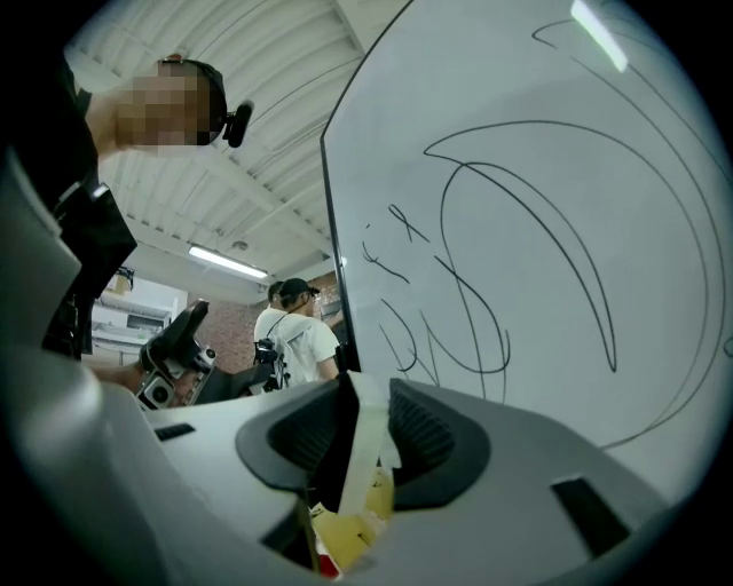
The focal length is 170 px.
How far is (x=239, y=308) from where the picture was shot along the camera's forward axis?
361.5 centimetres

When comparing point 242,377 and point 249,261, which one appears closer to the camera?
point 242,377

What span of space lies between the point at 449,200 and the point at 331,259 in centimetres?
288.4

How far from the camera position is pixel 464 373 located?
9.5 cm

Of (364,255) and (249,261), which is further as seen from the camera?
(249,261)

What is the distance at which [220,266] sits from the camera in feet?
7.37

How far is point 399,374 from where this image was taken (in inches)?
5.76

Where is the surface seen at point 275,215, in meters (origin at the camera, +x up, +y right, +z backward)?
(0.876, -1.036, -1.748)

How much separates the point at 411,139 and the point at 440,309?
0.16 m

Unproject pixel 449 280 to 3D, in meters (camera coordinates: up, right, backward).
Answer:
(0.007, 0.056, -0.108)

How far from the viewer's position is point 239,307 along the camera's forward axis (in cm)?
362.8

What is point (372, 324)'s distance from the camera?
18.1cm

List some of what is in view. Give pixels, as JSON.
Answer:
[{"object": "yellow box", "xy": [357, 521]}]

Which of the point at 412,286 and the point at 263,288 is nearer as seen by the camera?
the point at 412,286

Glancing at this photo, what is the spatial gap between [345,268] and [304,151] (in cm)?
179.5

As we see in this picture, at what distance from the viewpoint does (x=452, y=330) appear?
10.5 centimetres

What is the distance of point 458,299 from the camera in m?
0.10

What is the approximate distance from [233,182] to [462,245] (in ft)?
6.48
